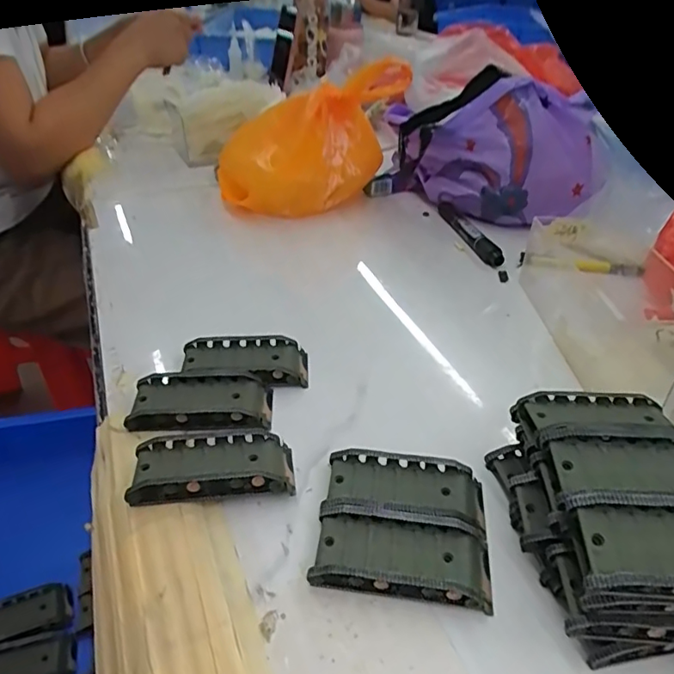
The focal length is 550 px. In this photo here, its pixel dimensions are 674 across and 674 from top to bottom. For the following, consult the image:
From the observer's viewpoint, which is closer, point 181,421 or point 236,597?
point 236,597

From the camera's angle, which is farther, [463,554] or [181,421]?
[181,421]

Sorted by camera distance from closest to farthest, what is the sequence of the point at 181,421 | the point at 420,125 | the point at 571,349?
the point at 181,421, the point at 571,349, the point at 420,125

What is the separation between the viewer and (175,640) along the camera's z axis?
26.2cm

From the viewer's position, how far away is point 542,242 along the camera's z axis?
54.8 centimetres

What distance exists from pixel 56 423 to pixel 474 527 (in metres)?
0.570

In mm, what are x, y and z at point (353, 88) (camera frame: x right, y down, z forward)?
(18, -271, 598)

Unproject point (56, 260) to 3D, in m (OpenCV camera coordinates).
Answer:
(-0.480, -0.130, 0.935)

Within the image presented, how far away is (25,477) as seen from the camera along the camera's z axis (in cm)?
72.0

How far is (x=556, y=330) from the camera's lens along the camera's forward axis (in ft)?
1.600

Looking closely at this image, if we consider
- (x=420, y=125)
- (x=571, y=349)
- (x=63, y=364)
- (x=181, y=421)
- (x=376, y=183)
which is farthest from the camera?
(x=63, y=364)

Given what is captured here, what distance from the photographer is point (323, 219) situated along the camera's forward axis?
67.8cm

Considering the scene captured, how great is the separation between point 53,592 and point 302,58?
99.5 centimetres

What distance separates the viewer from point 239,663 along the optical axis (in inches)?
10.27

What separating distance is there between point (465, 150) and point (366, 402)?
38.0 cm

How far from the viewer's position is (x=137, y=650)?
10.32 inches

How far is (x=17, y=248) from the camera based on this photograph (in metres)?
0.897

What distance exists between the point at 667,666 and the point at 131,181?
714mm

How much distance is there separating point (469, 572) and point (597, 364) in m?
0.232

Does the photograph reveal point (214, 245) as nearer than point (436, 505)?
No

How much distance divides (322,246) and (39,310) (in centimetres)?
52.1

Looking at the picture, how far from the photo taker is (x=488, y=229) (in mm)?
640

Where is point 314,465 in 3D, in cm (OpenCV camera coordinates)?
(-1.5, 8.6, 36.5)
